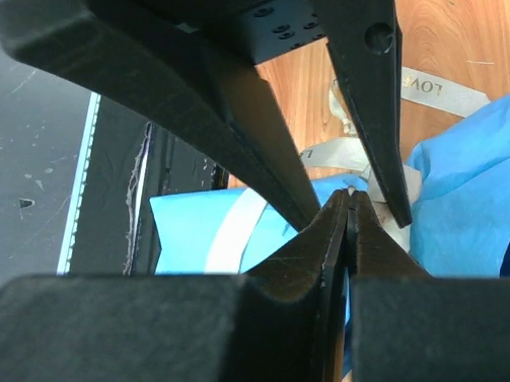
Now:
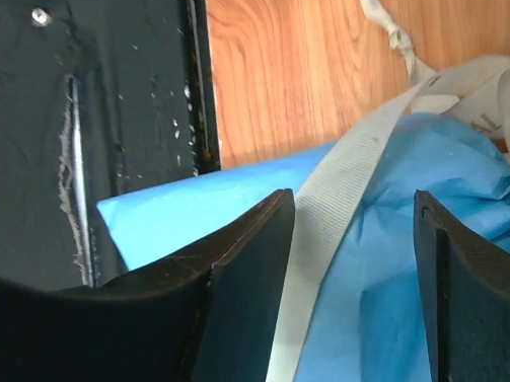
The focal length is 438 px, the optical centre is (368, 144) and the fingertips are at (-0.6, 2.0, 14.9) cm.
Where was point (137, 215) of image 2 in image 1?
[170, 206]
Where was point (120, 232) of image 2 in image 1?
[158, 215]
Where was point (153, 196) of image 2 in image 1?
[181, 197]
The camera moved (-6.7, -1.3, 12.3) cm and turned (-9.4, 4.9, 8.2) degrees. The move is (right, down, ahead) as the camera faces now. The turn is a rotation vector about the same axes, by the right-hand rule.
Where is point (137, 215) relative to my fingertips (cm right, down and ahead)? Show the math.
Match in image 1: (170, 206)
Lens distortion: small
Without the rotation = (170, 206) rotated by (9.4, -4.9, -8.2) degrees = (133, 166)
Shift in y = 166 − 215 = -49 px
Pixels from centre = 166 − 144 = 22 px
Depth = (focal length × move down − pixels from centre × move ahead) ÷ shift = (438 × (-1.3) − 22 × 12.3) ÷ (-49) = (-569.4 − 270.6) ÷ (-49) = -840 ÷ (-49) = 17.1 cm
Right of the camera = (x − centre x) × depth ÷ focal length = (137 − 368) × 17.1 ÷ 438 = -9.0 cm
Down from the camera = (y − centre y) × depth ÷ focal length = (215 − 144) × 17.1 ÷ 438 = 2.8 cm
Offset = (right, down, depth) − fingertips = (-9.0, 2.8, 17.1) − (-0.6, 2.0, 14.9) = (-8.4, 0.8, 2.2) cm
Would the fingertips close on that exact spot? no
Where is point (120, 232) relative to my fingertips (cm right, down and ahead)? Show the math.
Match in image 1: (158, 215)
Lens distortion: small
Without the rotation = (158, 215) rotated by (9.4, -4.9, -8.2) degrees = (122, 177)
Shift in y = 177 − 232 = -55 px
Pixels from centre = 177 − 144 = 33 px
Depth = (focal length × move down − pixels from centre × move ahead) ÷ shift = (438 × (-1.3) − 33 × 12.3) ÷ (-55) = (-569.4 − 405.9) ÷ (-55) = -975.3 ÷ (-55) = 17.7 cm
Right of the camera = (x − centre x) × depth ÷ focal length = (120 − 368) × 17.7 ÷ 438 = -10.0 cm
Down from the camera = (y − centre y) × depth ÷ focal length = (232 − 144) × 17.7 ÷ 438 = 3.6 cm
Offset = (right, down, depth) − fingertips = (-10.0, 3.6, 17.7) − (-0.6, 2.0, 14.9) = (-9.4, 1.6, 2.8) cm
Would the fingertips close on that exact spot? no
